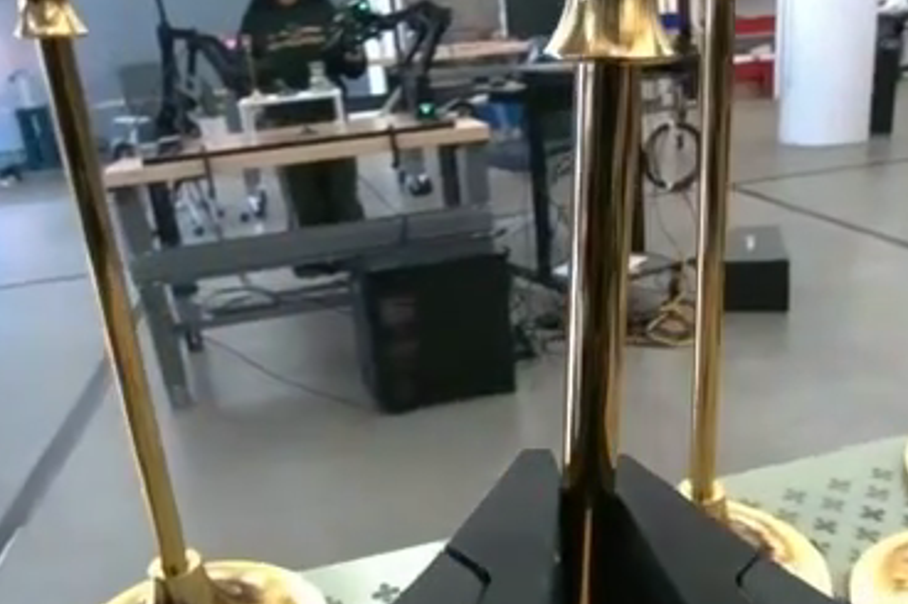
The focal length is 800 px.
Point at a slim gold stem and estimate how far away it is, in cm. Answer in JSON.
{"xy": [57, 48], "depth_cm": 14.1}
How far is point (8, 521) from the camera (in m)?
2.15
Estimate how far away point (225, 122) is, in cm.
283.1
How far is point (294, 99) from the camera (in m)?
2.69
